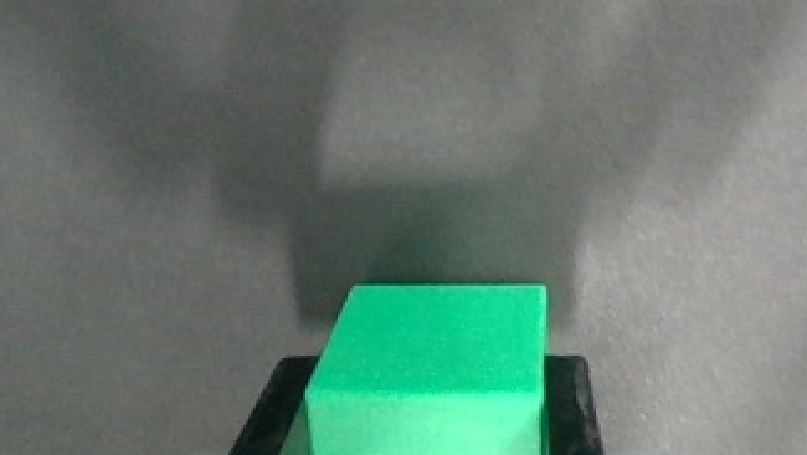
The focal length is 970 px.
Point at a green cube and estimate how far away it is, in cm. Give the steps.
Position in the image: (428, 391)
Endpoints: (311, 438), (545, 438)
Size in the image = 545 − 311 = 234 px
True size ≈ 3.4 cm
Distance from the camera = focal length × true size / size in the image = 970 × 3.4 / 234 = 14.1 cm
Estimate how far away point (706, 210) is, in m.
0.173
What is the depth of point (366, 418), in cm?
13.9
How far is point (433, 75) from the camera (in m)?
0.167
